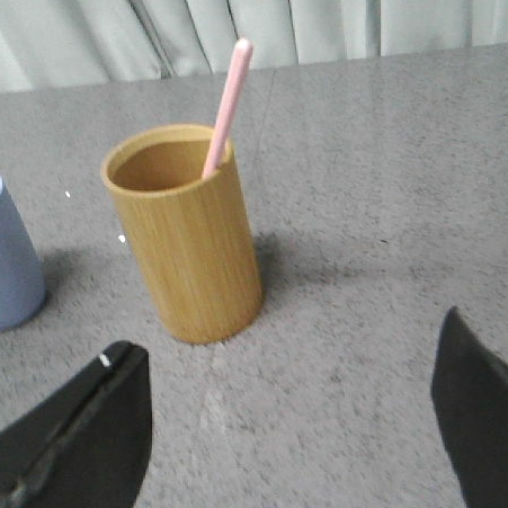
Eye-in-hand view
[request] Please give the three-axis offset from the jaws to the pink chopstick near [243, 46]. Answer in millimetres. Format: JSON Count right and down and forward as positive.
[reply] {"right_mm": -20, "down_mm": -57, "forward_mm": 175}
